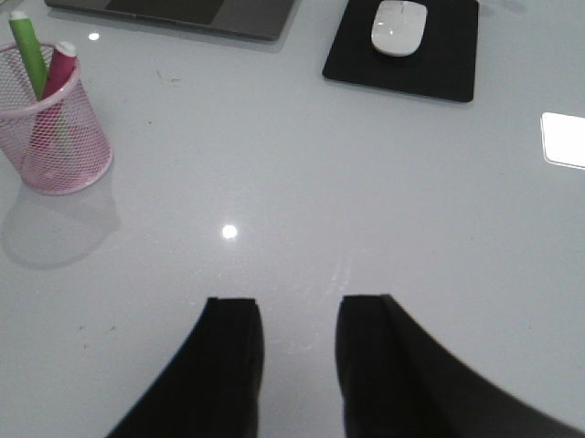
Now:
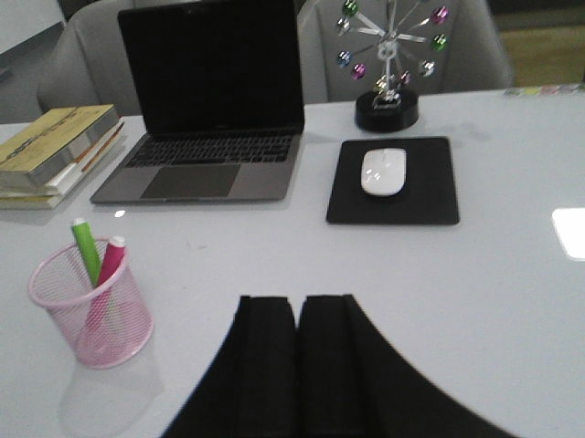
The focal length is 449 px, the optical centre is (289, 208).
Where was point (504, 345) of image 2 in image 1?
[489, 235]
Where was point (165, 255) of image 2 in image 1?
[132, 83]
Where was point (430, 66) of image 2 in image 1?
out of view
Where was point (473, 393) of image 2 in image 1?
[448, 277]
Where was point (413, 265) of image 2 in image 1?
[411, 138]
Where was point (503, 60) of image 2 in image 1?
out of view
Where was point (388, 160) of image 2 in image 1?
[407, 14]
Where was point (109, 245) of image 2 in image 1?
[56, 52]
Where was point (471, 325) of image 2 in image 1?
[459, 210]
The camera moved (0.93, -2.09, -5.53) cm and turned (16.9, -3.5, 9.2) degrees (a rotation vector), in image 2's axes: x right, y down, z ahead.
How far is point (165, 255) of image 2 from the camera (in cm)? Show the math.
Same point in image 1: (132, 83)
Lens distortion: small
Corrected for the turn = (132, 83) rotated by (-16.9, 3.5, -9.2) degrees = (160, 242)
Shift in y = 242 - 255 = -13 px
Pixels from centre = 242 - 208 = 34 px
Depth = (focal length * move down - pixels from centre * move ahead) / shift = (449 * (-2.09) - 34 * (-5.53)) / (-13) = (-938.41 - (-188.02)) / (-13) = -750.39 / (-13) = 57.7 cm
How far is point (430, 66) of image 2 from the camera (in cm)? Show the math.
Same point in image 1: out of view, so can't triangulate
Depth by eye ≈ 70.2 cm
